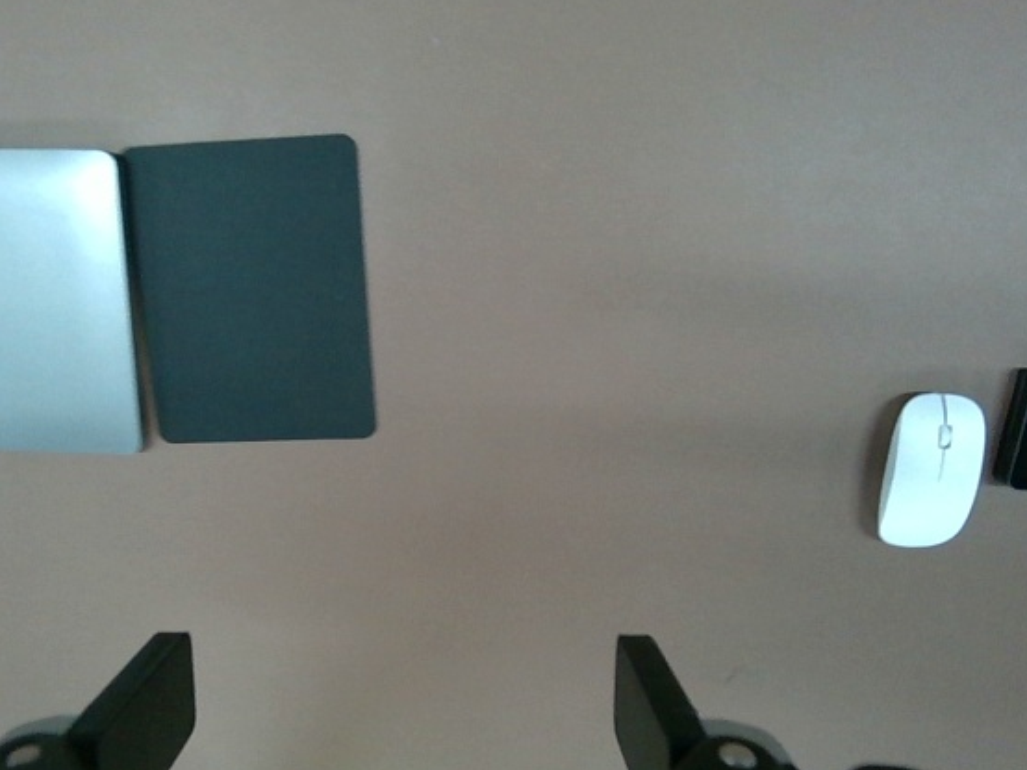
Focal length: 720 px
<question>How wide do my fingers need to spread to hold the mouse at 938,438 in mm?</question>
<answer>63 mm</answer>
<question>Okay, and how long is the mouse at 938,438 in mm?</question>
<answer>111 mm</answer>
